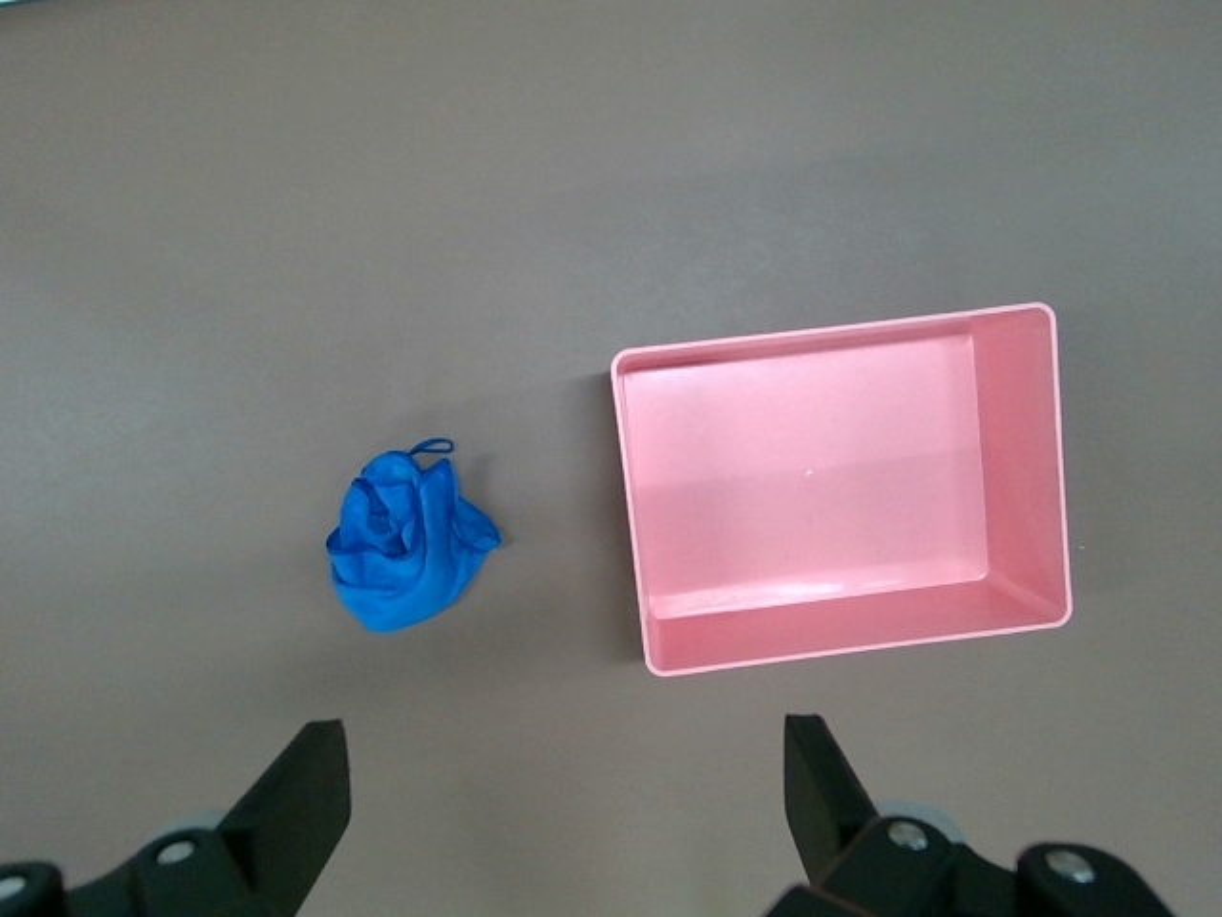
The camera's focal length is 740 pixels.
Does hugging the left side of the frame give less or more clearance from the pink bin at (846, 488) than hugging the right side?
[A] less
[B] more

[B] more

If the arm's fingers were set just wide enough for the blue cloth at (409, 545), would they be too narrow for the pink bin at (846, 488)?
[A] no
[B] yes

[B] yes

